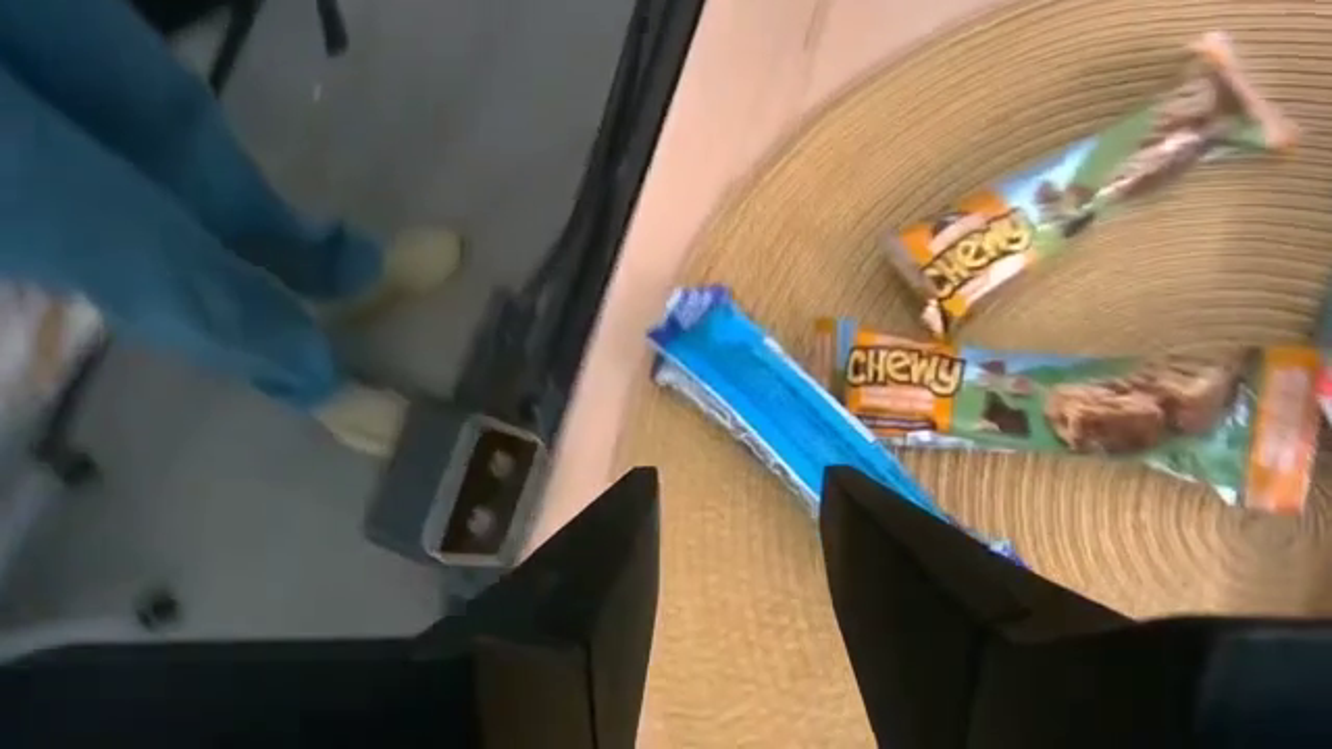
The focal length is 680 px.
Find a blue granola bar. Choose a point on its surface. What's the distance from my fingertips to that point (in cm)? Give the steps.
Where the fingertips would meet: at (741, 490), depth ≈ 10.9 cm
Blue granola bar: at (802, 427), depth ≈ 20.3 cm
Forward = object depth - fingertip depth = 20.3 - 10.9 = 9.4 cm
Right of the fingertips ≈ 2.7 cm
Down from the fingertips ≈ -0.3 cm
Distance = √(forward² + right² + down²) = √(9.4² + 2.7² + (-0.3)²) = 9.8 cm
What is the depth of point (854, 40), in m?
0.257
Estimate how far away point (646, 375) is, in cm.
24.5
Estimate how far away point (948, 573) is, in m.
0.068
